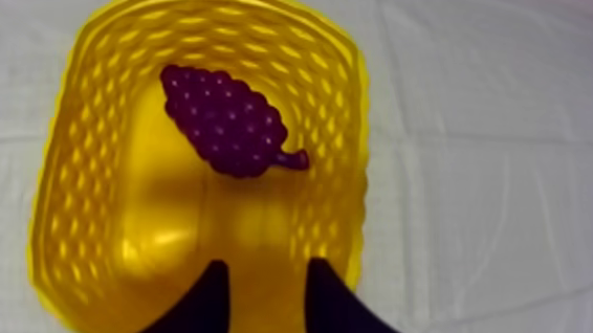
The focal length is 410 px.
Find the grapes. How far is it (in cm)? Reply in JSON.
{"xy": [223, 119], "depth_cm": 29.0}
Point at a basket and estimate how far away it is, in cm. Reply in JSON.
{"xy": [88, 193], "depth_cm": 24.5}
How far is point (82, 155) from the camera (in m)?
0.235
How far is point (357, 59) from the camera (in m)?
0.250
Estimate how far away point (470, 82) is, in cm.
37.5
